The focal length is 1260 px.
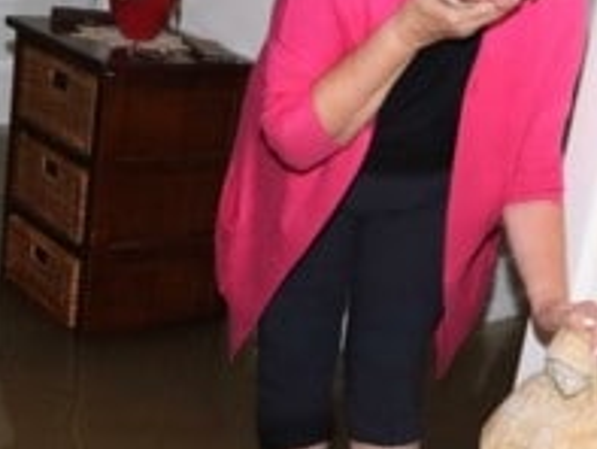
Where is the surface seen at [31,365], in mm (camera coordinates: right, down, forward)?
(-579, 308, 2738)

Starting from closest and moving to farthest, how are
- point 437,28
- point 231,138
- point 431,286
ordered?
point 437,28 → point 431,286 → point 231,138

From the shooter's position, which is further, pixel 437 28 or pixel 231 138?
pixel 231 138

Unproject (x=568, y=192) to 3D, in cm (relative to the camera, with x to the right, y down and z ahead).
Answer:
(46, -5, 213)

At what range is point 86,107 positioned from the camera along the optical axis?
9.24ft

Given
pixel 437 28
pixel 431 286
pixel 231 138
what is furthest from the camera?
pixel 231 138

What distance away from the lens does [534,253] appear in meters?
2.08

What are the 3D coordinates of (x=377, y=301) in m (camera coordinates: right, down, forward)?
(0.14, 0.14, 2.29)

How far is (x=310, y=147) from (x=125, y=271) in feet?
3.76

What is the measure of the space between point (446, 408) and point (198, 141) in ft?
2.77

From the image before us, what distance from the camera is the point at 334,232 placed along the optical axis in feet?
7.39

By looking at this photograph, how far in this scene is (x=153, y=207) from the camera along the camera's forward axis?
2.91 metres

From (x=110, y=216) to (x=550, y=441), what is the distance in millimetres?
1321

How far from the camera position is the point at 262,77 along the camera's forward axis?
6.78 ft

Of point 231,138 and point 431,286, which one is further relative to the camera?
point 231,138

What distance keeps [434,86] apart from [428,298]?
404 mm

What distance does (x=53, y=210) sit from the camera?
2.95 meters

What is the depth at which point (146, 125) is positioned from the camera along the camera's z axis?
9.33 feet

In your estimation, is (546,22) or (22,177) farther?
(22,177)

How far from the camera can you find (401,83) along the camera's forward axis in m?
2.10

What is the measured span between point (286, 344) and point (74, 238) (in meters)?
0.75

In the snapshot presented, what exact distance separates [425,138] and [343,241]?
0.78 ft

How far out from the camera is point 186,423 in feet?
8.47
